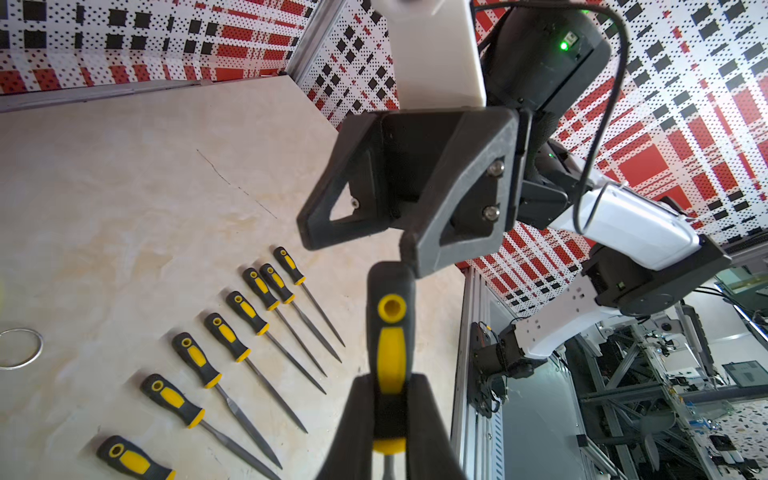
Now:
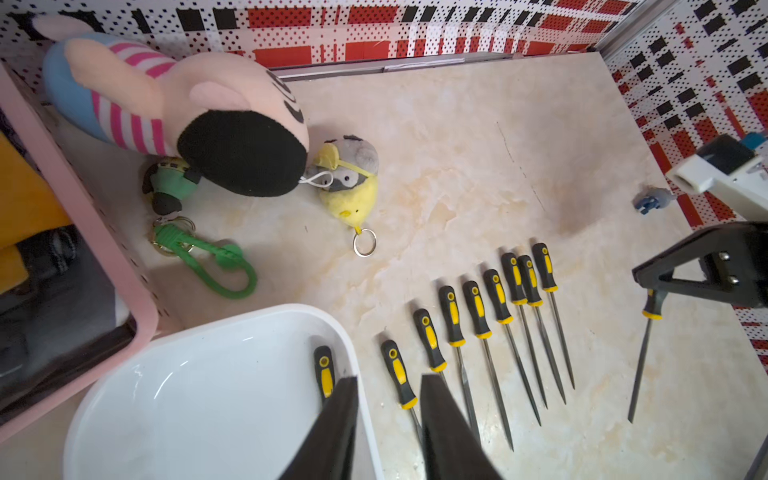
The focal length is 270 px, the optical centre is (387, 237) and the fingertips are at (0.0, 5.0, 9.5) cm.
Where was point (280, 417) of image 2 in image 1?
out of view
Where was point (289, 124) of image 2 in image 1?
out of view
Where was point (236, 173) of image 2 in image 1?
out of view
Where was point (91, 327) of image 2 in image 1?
out of view
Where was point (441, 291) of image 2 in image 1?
[174, 343]
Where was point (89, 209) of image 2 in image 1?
out of view
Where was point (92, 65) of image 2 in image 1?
out of view
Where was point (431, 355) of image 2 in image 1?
[181, 414]
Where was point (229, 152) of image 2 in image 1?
out of view
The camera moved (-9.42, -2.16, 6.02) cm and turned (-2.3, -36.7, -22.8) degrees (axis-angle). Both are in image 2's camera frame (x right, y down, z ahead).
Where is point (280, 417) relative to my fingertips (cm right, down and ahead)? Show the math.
Match in image 1: out of view, so can't triangulate
Depth ≈ 23.2 cm
Right of the camera ≈ -9.2 cm
Down from the camera ≈ 14.6 cm
From the fingertips = (right, down, depth) - fingertips = (-9.2, 14.6, 23.2) - (0.0, 5.0, 9.5) = (-9.2, 9.6, 13.7) cm
Between the fingers? no
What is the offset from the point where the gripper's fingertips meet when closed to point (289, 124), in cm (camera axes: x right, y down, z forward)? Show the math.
Match in image 1: out of view, so can't triangulate
Depth ≈ 20.2 cm
Right of the camera ≈ -7.3 cm
Down from the camera ≈ -7.9 cm
From the fingertips = (right, down, depth) - fingertips = (-7.3, -7.9, 20.2) - (0.0, 5.0, 9.5) = (-7.3, -12.9, 10.7) cm
Between the fingers? no
